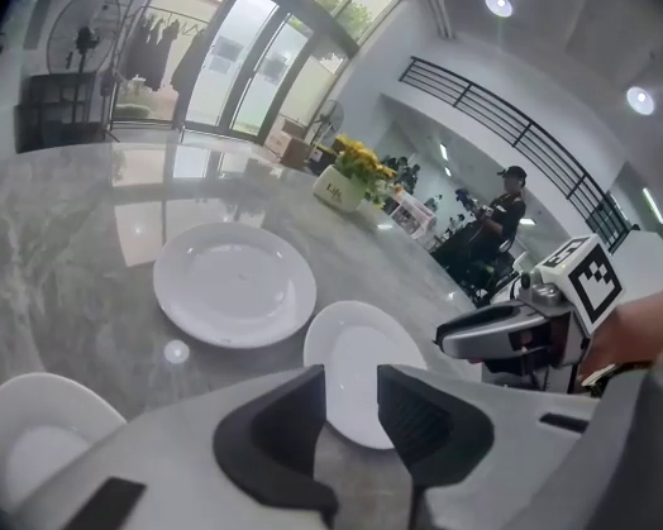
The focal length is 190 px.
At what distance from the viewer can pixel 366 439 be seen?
0.373 ft

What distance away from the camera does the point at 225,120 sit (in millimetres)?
2607

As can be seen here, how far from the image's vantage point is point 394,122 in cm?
461.2

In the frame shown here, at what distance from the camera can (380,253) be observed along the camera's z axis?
0.401 m

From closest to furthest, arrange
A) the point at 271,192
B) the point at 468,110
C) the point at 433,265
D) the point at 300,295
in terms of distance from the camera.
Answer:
1. the point at 300,295
2. the point at 271,192
3. the point at 433,265
4. the point at 468,110

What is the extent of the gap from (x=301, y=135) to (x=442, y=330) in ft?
14.337

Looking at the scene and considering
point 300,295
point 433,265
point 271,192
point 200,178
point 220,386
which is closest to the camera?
point 220,386

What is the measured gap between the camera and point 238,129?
2.892 m

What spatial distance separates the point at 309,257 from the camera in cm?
26.6

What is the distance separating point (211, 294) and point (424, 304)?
1.135ft

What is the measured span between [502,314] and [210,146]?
335.7 cm

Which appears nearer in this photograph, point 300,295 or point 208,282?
point 208,282

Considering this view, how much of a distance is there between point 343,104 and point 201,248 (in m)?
4.721

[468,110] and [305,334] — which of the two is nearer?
[305,334]

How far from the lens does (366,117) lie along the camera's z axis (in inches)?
157.34

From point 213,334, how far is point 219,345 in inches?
0.41

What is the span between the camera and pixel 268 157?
118.61 inches

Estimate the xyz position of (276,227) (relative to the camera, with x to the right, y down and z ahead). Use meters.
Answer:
(-0.082, -0.057, 0.279)

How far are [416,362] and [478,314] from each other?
0.095 meters

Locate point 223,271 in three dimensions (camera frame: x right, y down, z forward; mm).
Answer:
(-107, 6, 176)

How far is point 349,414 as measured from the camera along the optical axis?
0.430 feet

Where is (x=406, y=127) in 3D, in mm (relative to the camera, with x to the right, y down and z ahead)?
(2139, -4122, 4671)

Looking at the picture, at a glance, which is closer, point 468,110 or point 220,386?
point 220,386
